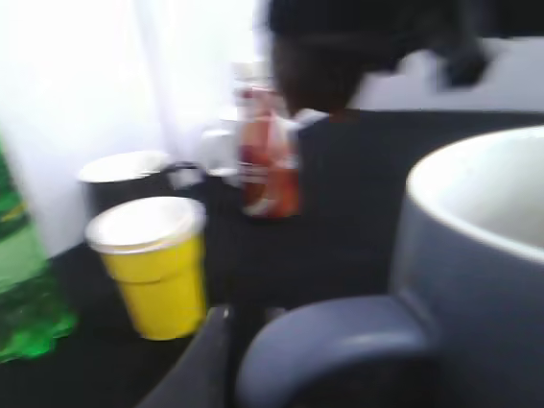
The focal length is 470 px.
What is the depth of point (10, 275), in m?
0.311
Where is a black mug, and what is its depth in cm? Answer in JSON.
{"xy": [116, 180], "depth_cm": 41.1}
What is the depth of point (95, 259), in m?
0.459
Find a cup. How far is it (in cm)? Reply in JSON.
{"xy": [146, 239], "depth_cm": 29.8}
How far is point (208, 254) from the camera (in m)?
0.433
